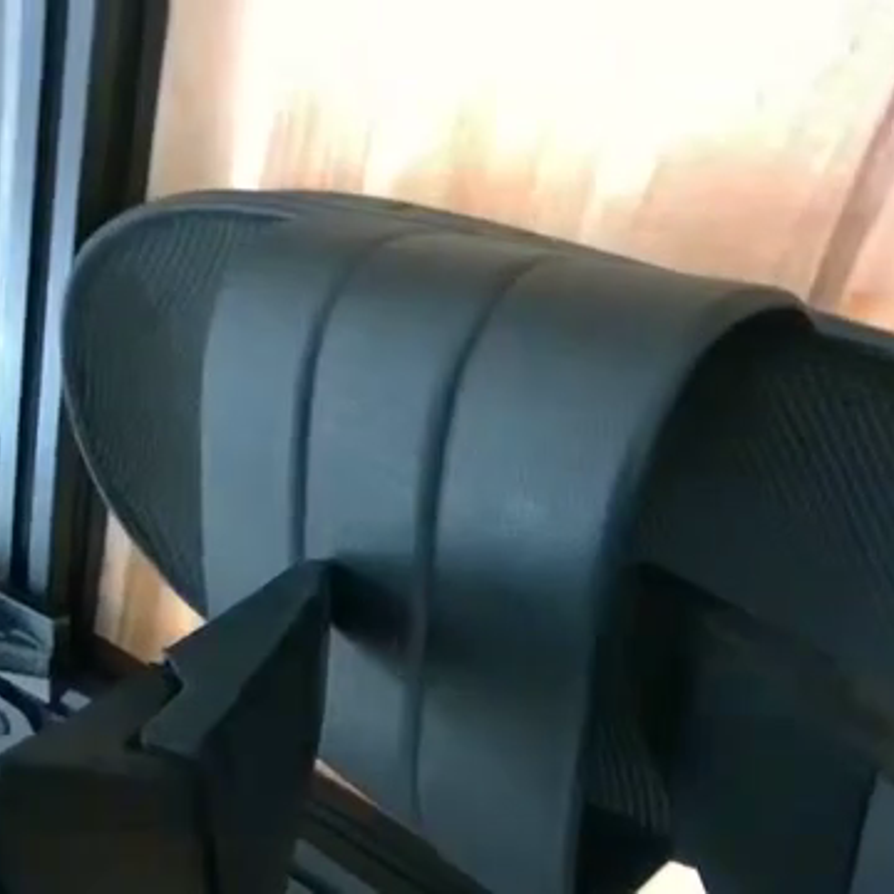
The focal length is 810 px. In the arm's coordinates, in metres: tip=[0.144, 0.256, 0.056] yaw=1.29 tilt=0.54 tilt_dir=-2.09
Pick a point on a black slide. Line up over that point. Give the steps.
Black slide: at (599, 497)
Going straight down, the gripper lands at: (478, 595)
Offset right in the image ~ 0.019 m
Offset up in the image ~ 0.019 m
Image right, in the arm's axes = (cos(yaw), sin(yaw)) = (cos(1.29), sin(1.29)) = (0.277, 0.961)
Image up, in the arm's axes = (-sin(yaw), cos(yaw)) = (-0.961, 0.277)
Move = offset right * image right + offset up * image up = 0.019 * (0.277, 0.961) + 0.019 * (-0.961, 0.277) = (-0.013, 0.024) m
New position = tip + move = (0.144, 0.256) + (-0.013, 0.024) = (0.131, 0.280) m
Length of the move = sqrt((-0.013)**2 + 0.024**2) = 0.027 m
Already lined up (within 0.02 m)? 0.027 >= 0.02, so no
